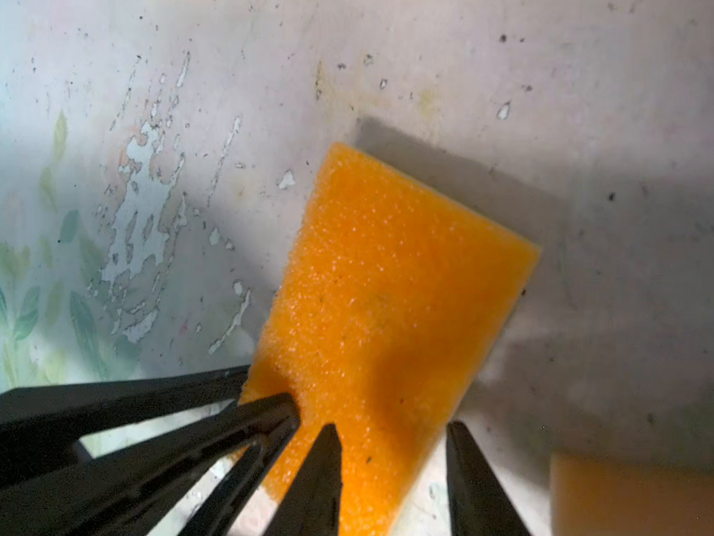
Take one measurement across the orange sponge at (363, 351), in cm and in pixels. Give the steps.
Physical span ~ 6.7 cm
Endpoints: (274, 304), (458, 402)
Span in pixels = sqrt((458 - 274)**2 + (402 - 304)**2) = 208 px
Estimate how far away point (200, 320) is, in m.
0.173
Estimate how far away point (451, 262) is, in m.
0.098
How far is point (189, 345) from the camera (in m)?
0.177
